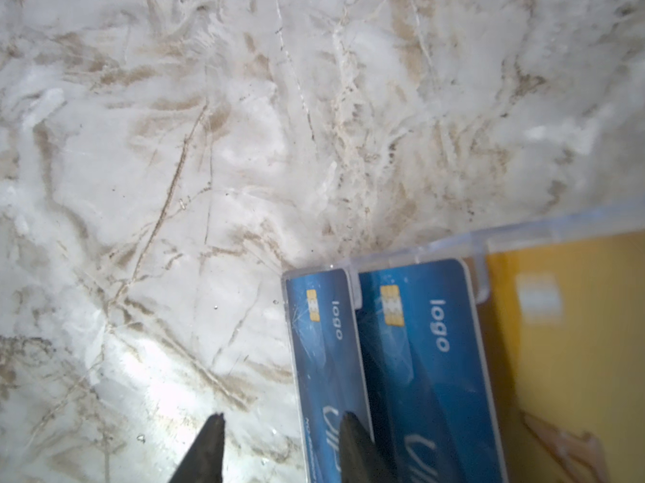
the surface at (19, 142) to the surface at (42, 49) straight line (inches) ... 2
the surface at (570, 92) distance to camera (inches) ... 6
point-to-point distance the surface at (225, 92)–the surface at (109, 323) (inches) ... 5
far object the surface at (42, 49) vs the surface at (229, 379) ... surface at (42, 49)
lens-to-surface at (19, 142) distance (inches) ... 6
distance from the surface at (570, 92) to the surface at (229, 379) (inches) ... 7
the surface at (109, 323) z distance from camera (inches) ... 6
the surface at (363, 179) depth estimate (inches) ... 6
